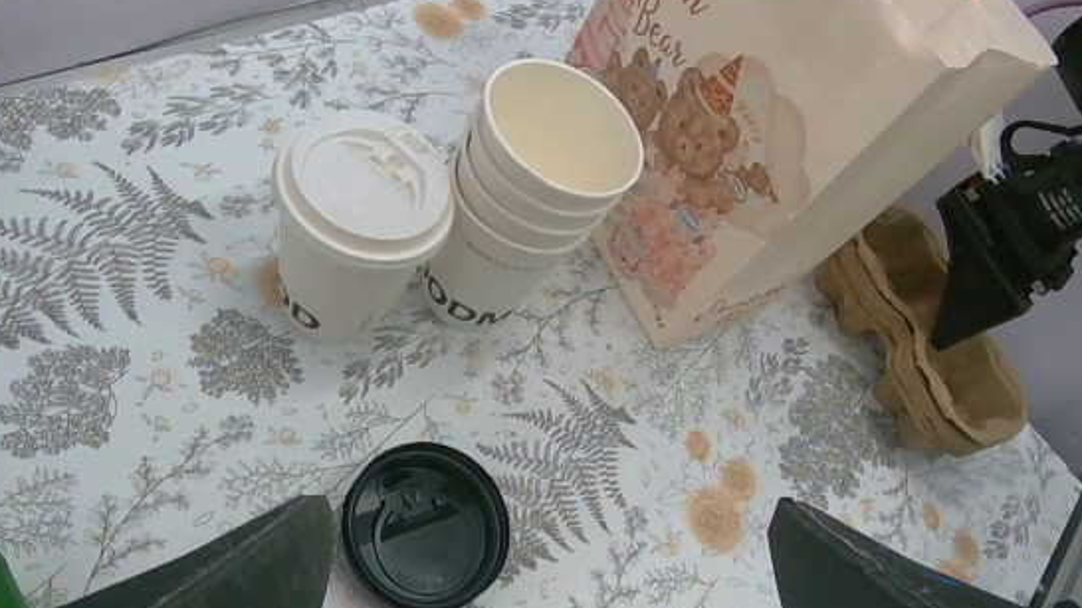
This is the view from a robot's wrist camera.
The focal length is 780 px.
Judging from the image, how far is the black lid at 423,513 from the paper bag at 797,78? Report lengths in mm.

306 mm

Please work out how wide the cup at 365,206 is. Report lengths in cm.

8.2 cm

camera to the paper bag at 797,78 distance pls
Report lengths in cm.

40.6 cm

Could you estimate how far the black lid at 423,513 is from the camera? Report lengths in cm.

42.6 cm

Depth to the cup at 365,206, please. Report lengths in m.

0.374 m

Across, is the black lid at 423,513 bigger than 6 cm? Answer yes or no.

yes

